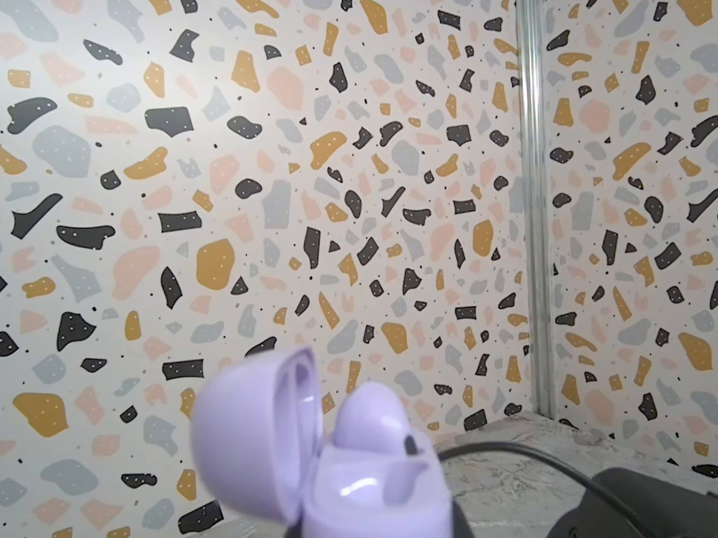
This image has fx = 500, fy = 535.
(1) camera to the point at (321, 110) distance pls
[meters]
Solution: 0.755 m
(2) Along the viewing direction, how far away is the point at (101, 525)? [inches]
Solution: 25.0 in
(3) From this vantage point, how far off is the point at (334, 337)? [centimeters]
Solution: 79.3 cm
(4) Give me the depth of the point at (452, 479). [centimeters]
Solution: 75.1 cm
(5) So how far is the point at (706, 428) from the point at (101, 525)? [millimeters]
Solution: 876 mm
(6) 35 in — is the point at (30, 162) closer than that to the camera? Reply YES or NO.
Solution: YES
